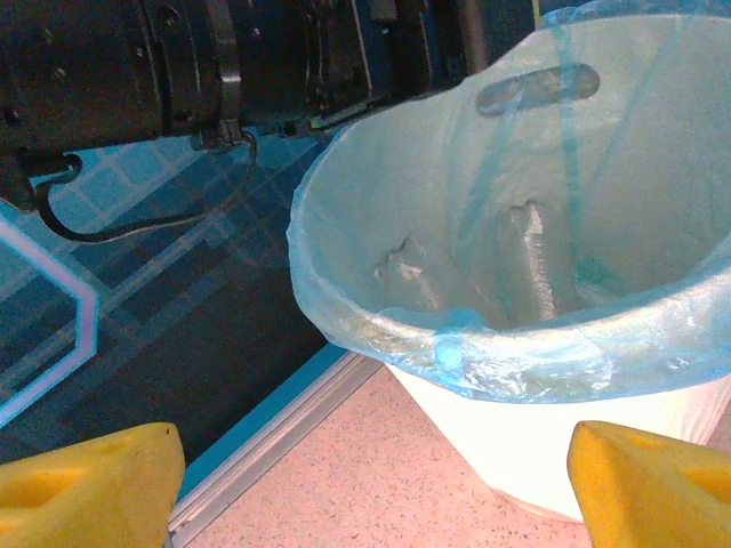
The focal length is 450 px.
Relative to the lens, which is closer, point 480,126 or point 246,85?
point 246,85

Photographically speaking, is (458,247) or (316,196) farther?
(458,247)

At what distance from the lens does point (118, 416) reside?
498 millimetres

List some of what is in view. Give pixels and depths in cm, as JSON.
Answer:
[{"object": "table", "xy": [376, 480], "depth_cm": 45.6}]

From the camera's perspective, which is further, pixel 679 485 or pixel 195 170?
pixel 195 170

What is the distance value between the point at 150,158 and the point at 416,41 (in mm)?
344

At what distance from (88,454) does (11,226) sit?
399mm

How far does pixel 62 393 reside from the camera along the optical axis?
45.4 centimetres

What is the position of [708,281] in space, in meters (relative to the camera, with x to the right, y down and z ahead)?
(0.112, 0.001, 0.145)

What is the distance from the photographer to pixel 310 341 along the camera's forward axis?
23.94 inches

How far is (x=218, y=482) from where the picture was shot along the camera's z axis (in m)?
0.540

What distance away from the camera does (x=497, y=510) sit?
39.3 centimetres

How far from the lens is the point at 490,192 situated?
1.265 feet

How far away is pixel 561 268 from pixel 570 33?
18.3cm

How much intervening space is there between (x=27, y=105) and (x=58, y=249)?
34.0cm

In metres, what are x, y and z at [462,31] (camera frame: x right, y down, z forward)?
(0.031, -0.082, 0.146)

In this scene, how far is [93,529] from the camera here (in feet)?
0.212

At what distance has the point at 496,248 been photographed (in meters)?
0.399
